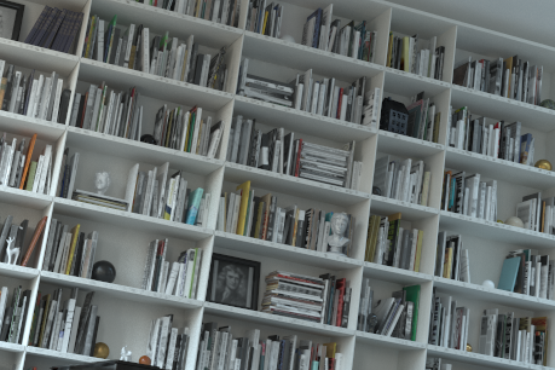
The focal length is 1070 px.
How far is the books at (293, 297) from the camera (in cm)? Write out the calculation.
Opposite edges: (263, 295), (322, 300)
Actual span ≈ 31.8 cm
Apparent span = √((322 - 263)² + (300 - 295)²) = 59 px
Depth = focal length · actual span / apparent span = 1070 · 31.8 / 59 = 576.7 cm
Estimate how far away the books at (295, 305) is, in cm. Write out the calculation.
Opposite edges: (261, 303), (322, 309)
Actual span ≈ 32.6 cm
Apparent span = √((322 - 261)² + (309 - 303)²) = 61 px
Depth = focal length · actual span / apparent span = 1070 · 32.6 / 61 = 571.8 cm
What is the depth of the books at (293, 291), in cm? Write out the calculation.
Opposite edges: (266, 288), (321, 291)
Actual span ≈ 29.6 cm
Apparent span = √((321 - 266)² + (291 - 288)²) = 55 px
Depth = focal length · actual span / apparent span = 1070 · 29.6 / 55 = 575.9 cm
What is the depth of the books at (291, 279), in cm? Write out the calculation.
Opposite edges: (265, 278), (324, 283)
Actual span ≈ 31.7 cm
Apparent span = √((324 - 265)² + (283 - 278)²) = 59 px
Depth = focal length · actual span / apparent span = 1070 · 31.7 / 59 = 574.9 cm
